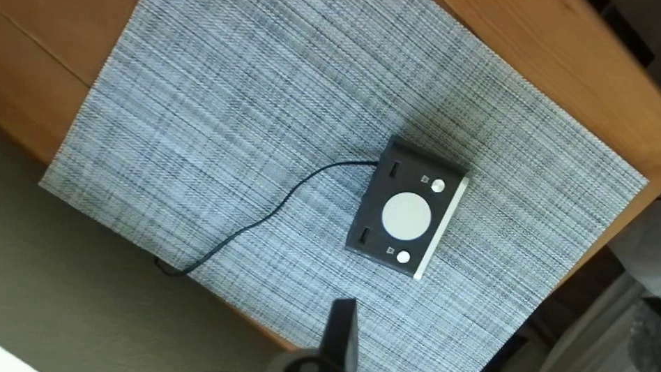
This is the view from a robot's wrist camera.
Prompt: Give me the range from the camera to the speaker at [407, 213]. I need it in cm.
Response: 41cm.

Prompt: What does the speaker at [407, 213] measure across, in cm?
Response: 7cm.

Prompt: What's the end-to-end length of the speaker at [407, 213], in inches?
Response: 4in.

